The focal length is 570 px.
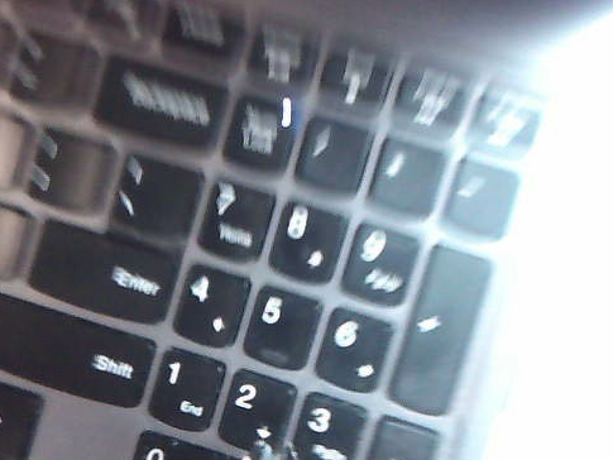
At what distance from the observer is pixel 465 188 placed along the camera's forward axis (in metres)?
0.116

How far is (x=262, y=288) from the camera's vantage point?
121mm

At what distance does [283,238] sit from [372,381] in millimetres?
35

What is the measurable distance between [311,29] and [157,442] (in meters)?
0.093

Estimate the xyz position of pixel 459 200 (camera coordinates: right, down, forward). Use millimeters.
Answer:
(31, -6, 116)

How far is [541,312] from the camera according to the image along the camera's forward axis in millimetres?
117

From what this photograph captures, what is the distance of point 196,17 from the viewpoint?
4.66 inches

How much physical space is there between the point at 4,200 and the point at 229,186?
48mm

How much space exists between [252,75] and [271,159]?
1.8 cm

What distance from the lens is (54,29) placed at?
4.77 inches

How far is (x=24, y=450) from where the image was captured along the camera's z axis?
12.8 centimetres

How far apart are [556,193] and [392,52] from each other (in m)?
0.044

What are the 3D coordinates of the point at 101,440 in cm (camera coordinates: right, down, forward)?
(-4.4, 4.5, 12.7)

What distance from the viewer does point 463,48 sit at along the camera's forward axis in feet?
0.374

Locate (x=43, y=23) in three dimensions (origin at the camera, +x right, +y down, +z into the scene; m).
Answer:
(-0.055, -0.043, 0.121)

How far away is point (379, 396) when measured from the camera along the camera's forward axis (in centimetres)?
12.1

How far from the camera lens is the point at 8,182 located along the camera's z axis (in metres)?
0.125

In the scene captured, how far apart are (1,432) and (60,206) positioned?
0.168ft
